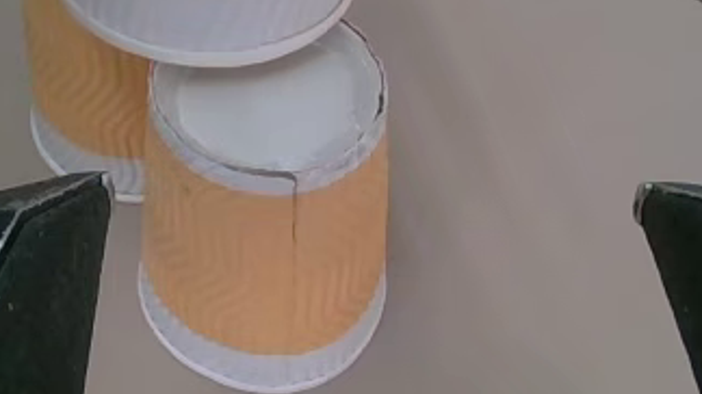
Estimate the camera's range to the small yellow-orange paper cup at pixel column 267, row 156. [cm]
18.0 cm

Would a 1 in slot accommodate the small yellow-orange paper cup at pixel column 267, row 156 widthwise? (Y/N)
N

